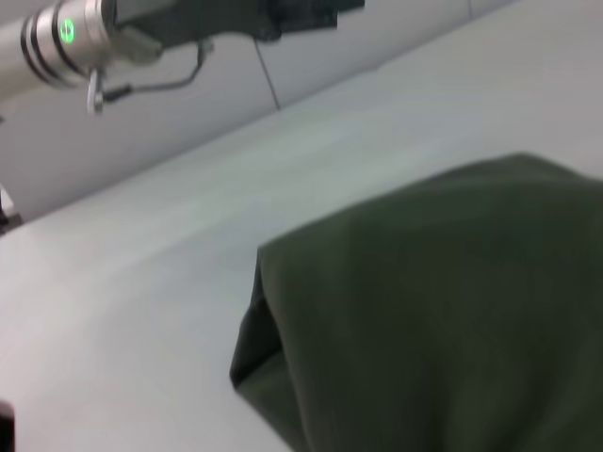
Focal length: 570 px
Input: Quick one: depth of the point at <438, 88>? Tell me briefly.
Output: Estimated at 69.0 centimetres.
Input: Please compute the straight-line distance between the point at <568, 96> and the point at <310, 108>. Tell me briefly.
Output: Close to 38.0 centimetres.
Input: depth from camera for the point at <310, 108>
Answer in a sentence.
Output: The depth is 82.2 centimetres.
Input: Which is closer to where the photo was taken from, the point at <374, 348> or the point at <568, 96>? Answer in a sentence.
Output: It looks like the point at <374, 348> is nearer.
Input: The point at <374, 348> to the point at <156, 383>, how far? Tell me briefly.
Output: Around 16.0 centimetres.
